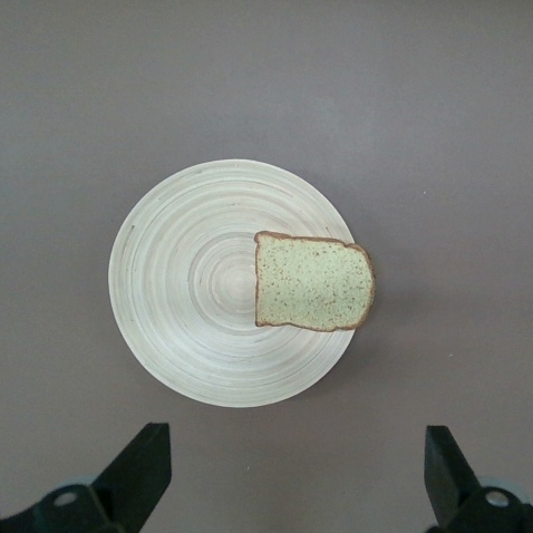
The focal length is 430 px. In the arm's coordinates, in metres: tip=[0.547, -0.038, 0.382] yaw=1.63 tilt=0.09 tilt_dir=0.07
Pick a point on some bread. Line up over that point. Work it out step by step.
Bread: at (315, 281)
Spot straight below the gripper: (317, 272)
Gap right in the picture ~ -0.004 m
Gap up in the picture ~ -0.012 m
Picture right, in the arm's axes = (cos(yaw), sin(yaw)) = (cos(1.63), sin(1.63)) = (-0.059, 0.998)
Picture up, in the arm's axes = (-sin(yaw), cos(yaw)) = (-0.998, -0.059)
Move = gap right * picture right + gap up * picture up = -0.004 * (-0.059, 0.998) + (-0.012) * (-0.998, -0.059) = (0.012, -0.003) m
Goal = tip + move = (0.547, -0.038) + (0.012, -0.003) = (0.559, -0.041) m
Length of the move = sqrt(0.012**2 + (-0.003)**2) = 0.012 m
Lined up already (within 0.02 m)? 0.012 < 0.02, so yes
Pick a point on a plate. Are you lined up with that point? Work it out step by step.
Plate: at (181, 273)
Spot straight below the gripper: (317, 272)
Gap right in the picture ~ -0.170 m
Gap up in the picture ~ -0.005 m
Picture right, in the arm's axes = (cos(yaw), sin(yaw)) = (cos(1.63), sin(1.63)) = (-0.059, 0.998)
Picture up, in the arm's axes = (-sin(yaw), cos(yaw)) = (-0.998, -0.059)
Move = gap right * picture right + gap up * picture up = -0.170 * (-0.059, 0.998) + (-0.005) * (-0.998, -0.059) = (0.015, -0.169) m
Goal = tip + move = (0.547, -0.038) + (0.015, -0.169) = (0.562, -0.207) m
Length of the move = sqrt(0.015**2 + (-0.169)**2) = 0.170 m
Lined up (within 0.02 m)? 0.170 >= 0.02, so no
